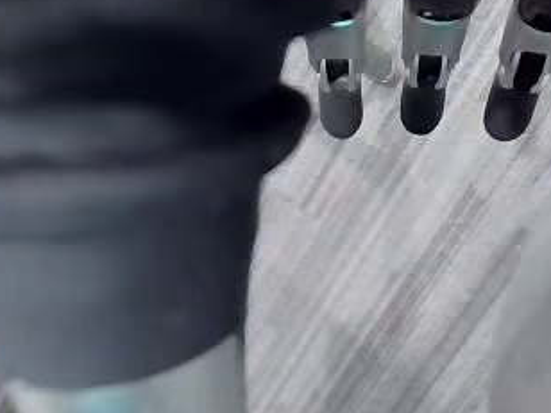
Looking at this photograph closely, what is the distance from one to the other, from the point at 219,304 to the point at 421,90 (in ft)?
0.436

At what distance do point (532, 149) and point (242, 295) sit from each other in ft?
1.888

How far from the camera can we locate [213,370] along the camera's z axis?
0.077 metres

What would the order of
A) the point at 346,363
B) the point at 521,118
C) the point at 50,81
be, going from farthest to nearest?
1. the point at 346,363
2. the point at 521,118
3. the point at 50,81

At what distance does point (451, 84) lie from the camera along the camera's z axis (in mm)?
617

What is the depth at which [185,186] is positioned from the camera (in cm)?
6.3

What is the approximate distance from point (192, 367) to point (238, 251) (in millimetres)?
17

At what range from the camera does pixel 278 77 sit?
2.55 inches

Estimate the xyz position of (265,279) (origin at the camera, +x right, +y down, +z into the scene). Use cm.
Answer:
(-1.2, 9.8, 72.3)

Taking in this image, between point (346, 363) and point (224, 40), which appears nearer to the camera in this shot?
point (224, 40)

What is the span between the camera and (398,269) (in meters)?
0.639

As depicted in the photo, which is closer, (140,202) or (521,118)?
(140,202)

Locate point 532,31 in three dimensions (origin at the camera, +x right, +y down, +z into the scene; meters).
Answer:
(0.062, -0.042, 0.127)

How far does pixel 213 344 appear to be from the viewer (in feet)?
0.249

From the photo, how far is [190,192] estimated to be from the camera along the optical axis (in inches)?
2.49

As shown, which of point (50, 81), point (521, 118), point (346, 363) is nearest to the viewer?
point (50, 81)

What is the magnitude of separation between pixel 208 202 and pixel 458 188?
587mm

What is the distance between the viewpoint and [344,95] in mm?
181

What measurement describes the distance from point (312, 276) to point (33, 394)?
24.63 inches

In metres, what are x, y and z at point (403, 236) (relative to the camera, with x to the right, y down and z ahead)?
(0.155, 0.037, 0.638)

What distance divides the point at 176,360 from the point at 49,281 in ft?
0.062

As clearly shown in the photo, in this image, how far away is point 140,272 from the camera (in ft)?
0.218
